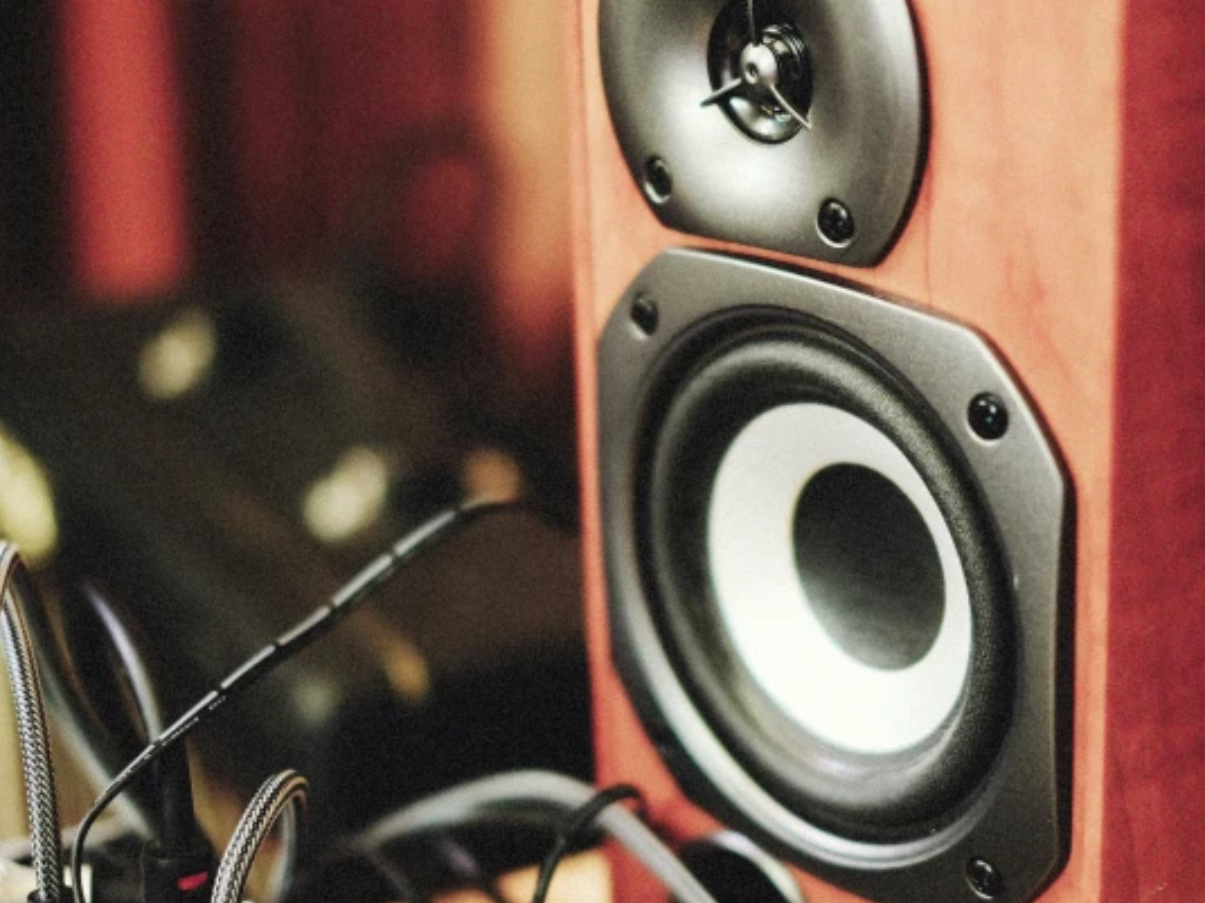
distance from camera to the woofer cone at (825, 577)? In cm, please. Answer in a sentence. In camera coordinates, the woofer cone at (825, 577) has a depth of 60.7 cm.
Report the depth value at pixel (183, 158). In cm, please. Tell me briefly. Along the camera's viewing axis, pixel (183, 158) is 71.7 cm out.
How far away does pixel (735, 748) sit from the point where this was shot? In cm, please. Tell me briefly. The depth at pixel (735, 748) is 62.0 cm.
Find the distance between pixel (179, 408) and the camera. In cm, please. Tell me briefly. Looking through the camera, pixel (179, 408) is about 72.6 cm away.
Find the distance between the woofer cone at (825, 577) and pixel (735, 748). In cm, please. Tell me briefly. Straight-line distance, the woofer cone at (825, 577) to pixel (735, 748): 4.6 cm.
What's the as-the-crow-flies distance from pixel (183, 158) to pixel (503, 327)? In cm, please. Answer in a sentence. Measured in 3D, the distance from pixel (183, 158) to pixel (503, 327) is 12.3 cm.
